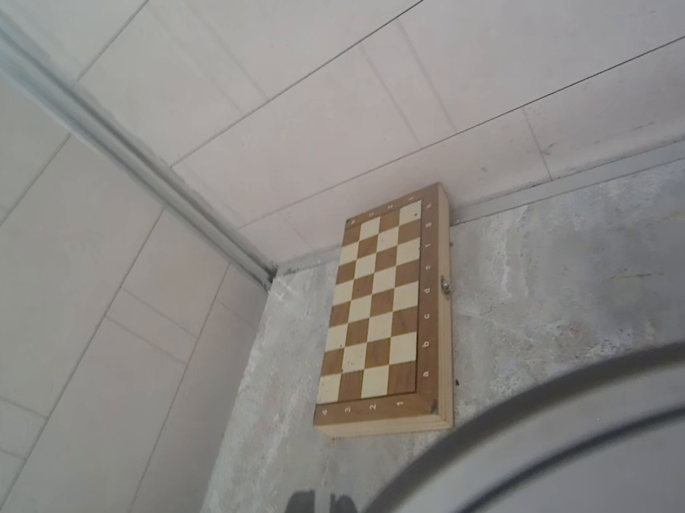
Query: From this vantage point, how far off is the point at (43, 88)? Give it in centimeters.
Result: about 45.8 cm
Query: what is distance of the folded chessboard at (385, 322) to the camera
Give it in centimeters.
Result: about 40.8 cm
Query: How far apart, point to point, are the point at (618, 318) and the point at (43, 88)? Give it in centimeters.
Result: about 58.1 cm
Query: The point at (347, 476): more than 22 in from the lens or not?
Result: no
